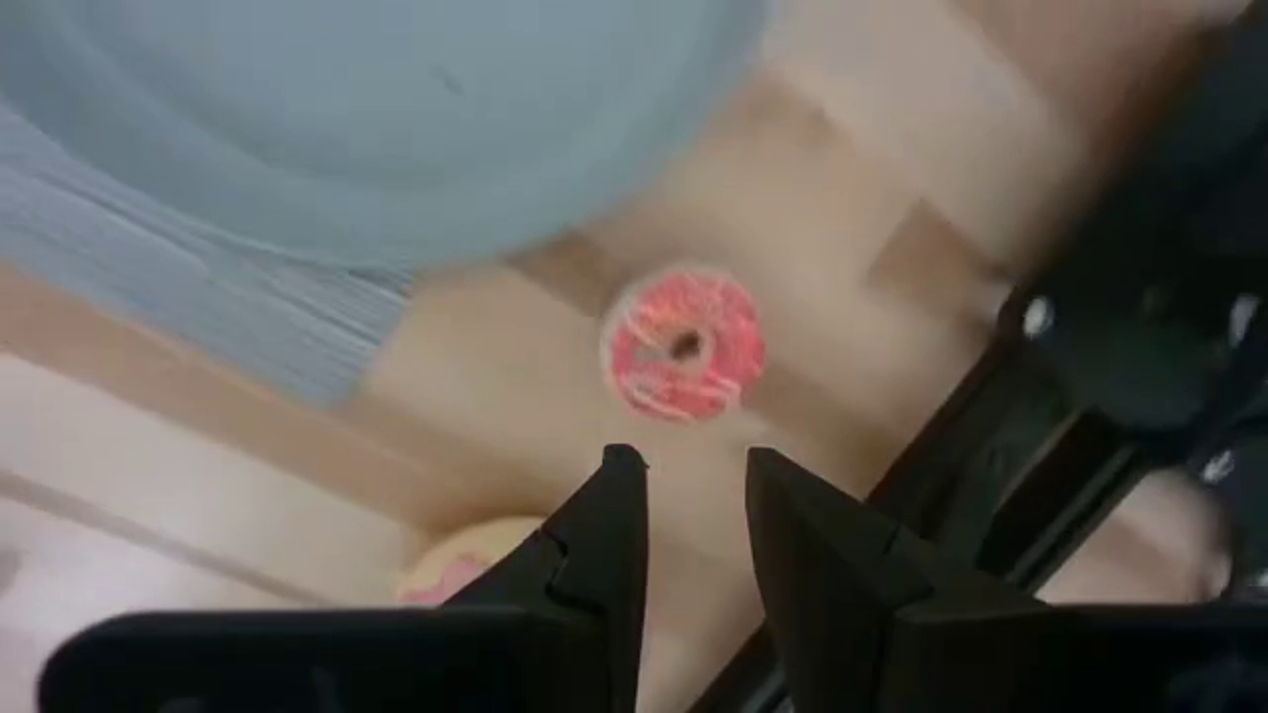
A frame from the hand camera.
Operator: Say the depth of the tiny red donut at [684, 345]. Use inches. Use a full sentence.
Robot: In this image, the depth of the tiny red donut at [684, 345] is roughly 7.5 inches.
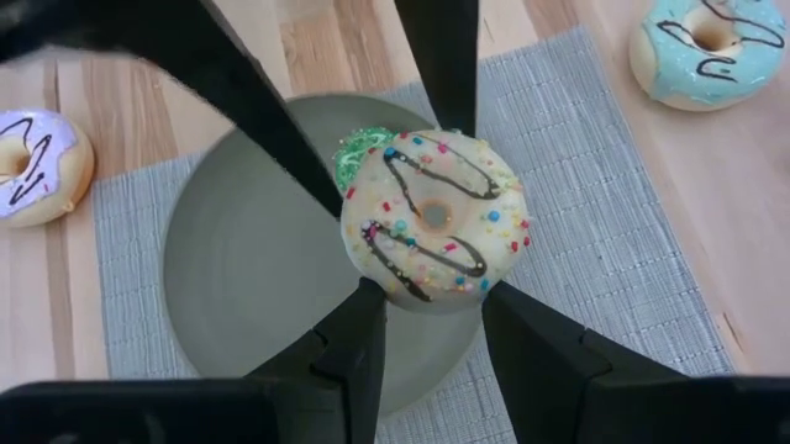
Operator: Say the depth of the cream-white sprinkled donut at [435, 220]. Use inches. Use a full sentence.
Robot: In this image, the depth of the cream-white sprinkled donut at [435, 220] is roughly 4.0 inches.
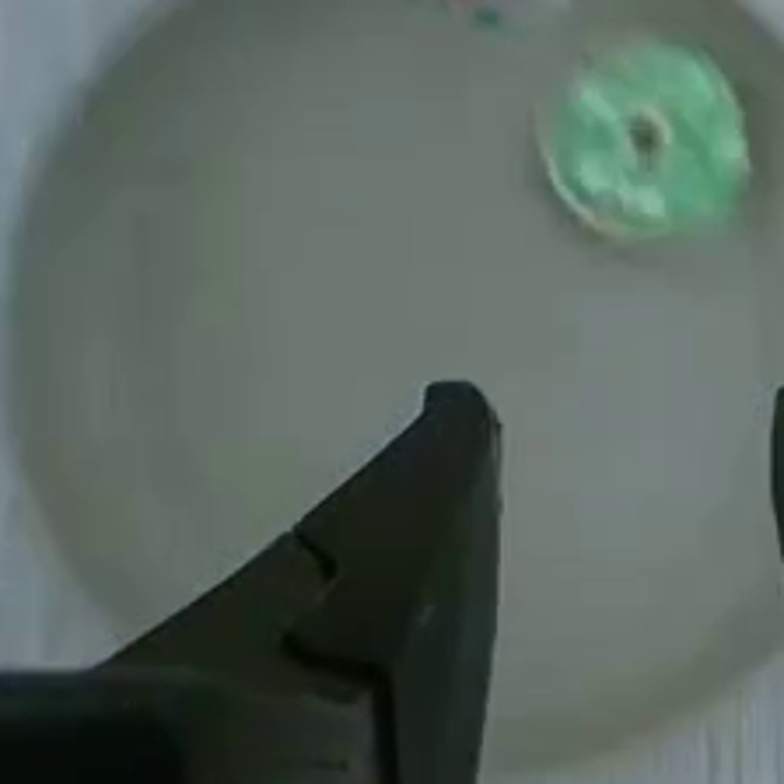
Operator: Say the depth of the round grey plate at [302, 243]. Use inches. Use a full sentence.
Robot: In this image, the depth of the round grey plate at [302, 243] is roughly 10.5 inches.
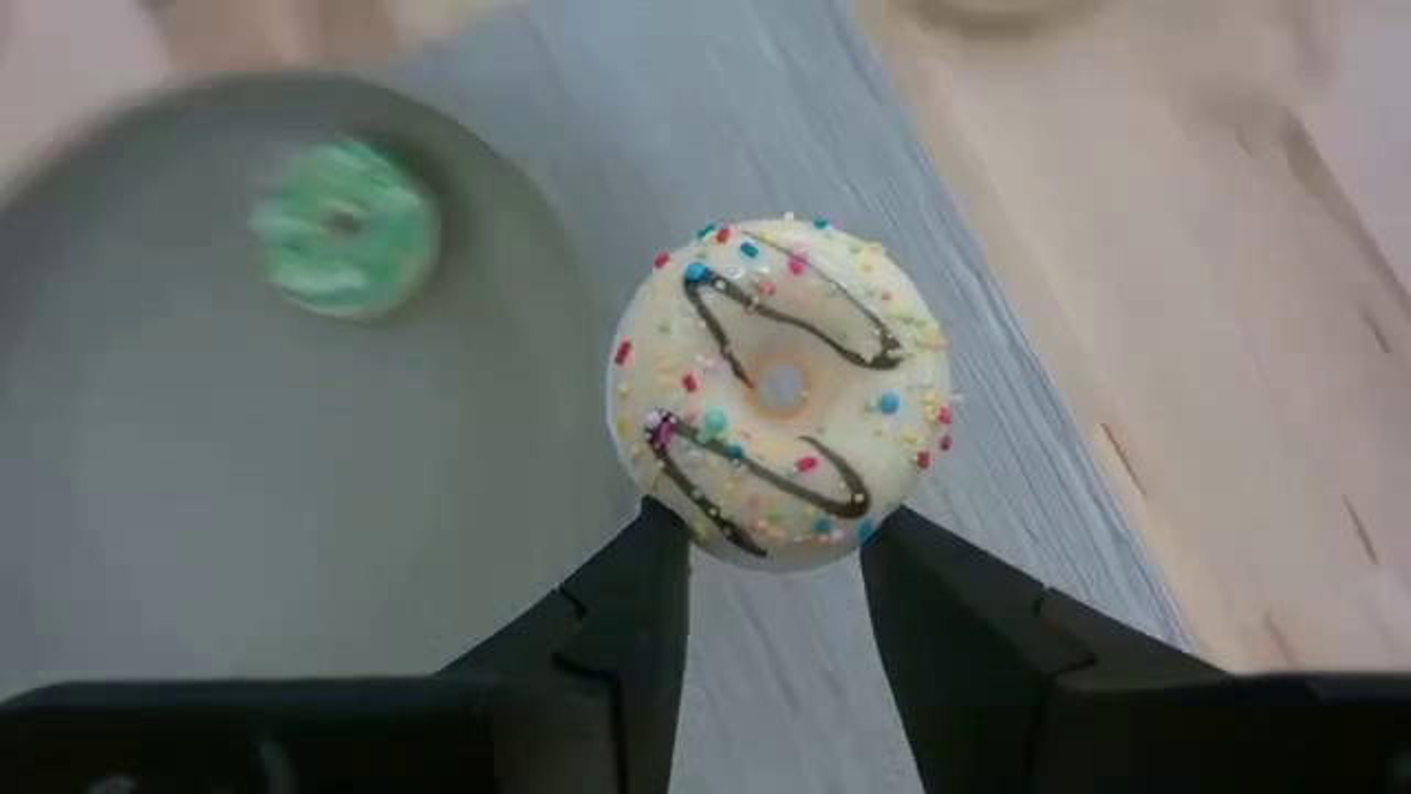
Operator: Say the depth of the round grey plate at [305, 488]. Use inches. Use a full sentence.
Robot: In this image, the depth of the round grey plate at [305, 488] is roughly 7.9 inches.
